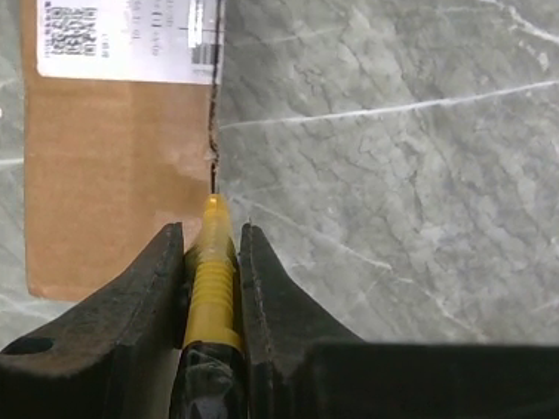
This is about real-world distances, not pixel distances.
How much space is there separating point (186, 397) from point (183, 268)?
0.04 meters

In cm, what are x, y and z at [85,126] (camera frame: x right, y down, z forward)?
(-6.8, -2.9, 19.8)

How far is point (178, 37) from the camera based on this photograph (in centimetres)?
19.5

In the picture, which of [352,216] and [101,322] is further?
[352,216]

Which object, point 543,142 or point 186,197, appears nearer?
point 186,197

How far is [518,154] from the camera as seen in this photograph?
1.046 ft

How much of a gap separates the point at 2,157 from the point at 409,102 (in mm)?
204

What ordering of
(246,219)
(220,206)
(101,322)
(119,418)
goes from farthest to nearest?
1. (246,219)
2. (220,206)
3. (101,322)
4. (119,418)

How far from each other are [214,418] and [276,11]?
0.23 metres

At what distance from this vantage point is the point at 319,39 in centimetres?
28.4

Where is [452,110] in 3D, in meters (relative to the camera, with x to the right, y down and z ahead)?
(0.089, -0.052, 0.306)

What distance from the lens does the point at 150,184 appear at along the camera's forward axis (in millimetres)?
205

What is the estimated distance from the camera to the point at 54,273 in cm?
21.1

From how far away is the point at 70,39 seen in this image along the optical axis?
0.19 metres

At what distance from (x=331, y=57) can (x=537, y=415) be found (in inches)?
10.57

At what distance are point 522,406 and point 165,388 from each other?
7.4 centimetres

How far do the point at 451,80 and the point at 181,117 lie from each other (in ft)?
0.53

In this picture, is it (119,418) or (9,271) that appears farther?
(9,271)

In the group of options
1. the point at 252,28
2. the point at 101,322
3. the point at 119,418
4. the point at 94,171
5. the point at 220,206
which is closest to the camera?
the point at 119,418

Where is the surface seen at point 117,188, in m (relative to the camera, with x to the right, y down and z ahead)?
(-0.058, -0.007, 0.204)

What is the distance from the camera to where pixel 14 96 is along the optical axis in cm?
26.2

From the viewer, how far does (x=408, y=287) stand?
0.32 m

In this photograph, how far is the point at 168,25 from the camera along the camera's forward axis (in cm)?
19.4
